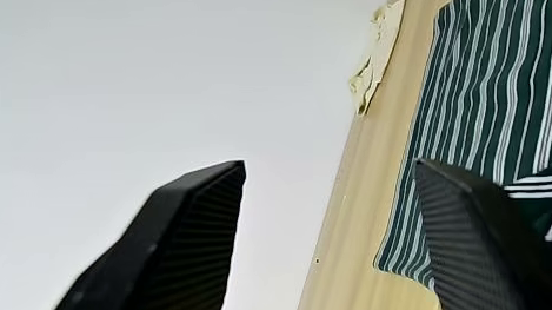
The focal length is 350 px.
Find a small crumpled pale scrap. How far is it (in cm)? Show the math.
Position in the image: (374, 51)
Edge pixels: (355, 107), (395, 1)
Size in pixels = sqrt((395 - 355)^2 + (107 - 1)^2) = 113 px
Real size ≈ 21.7 cm
Depth = focal length * real size / size in pixels = 350 * 21.7 / 113 = 67.2 cm
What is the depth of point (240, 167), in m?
0.094
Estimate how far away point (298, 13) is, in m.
0.749
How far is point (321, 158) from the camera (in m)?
0.720
